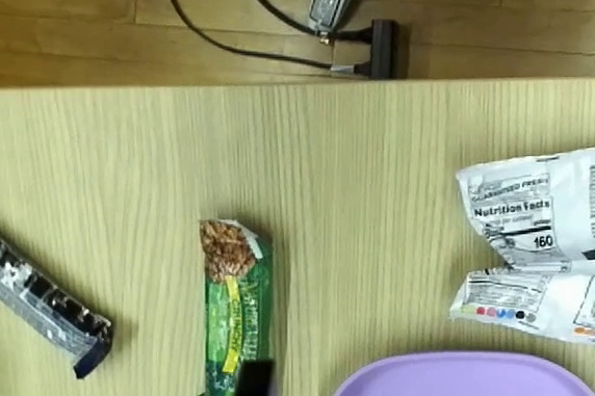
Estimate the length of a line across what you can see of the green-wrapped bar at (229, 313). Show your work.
Physical size ≈ 4.3 cm
Endpoints: (205, 313), (270, 315)
Size in the image = √((270 - 205)² + (315 - 313)²) = 65 px
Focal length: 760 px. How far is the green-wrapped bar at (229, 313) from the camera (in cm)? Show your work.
Distance = focal length × physical size / size in the image = 760 × 4.3 / 65 = 50.3 cm
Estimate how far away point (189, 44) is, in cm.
122.0
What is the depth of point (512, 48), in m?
1.13
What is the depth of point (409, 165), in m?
0.47
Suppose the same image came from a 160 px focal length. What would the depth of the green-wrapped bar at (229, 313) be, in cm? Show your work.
Distance = focal length × physical size / size in the image = 160 × 4.3 / 65 = 10.6 cm
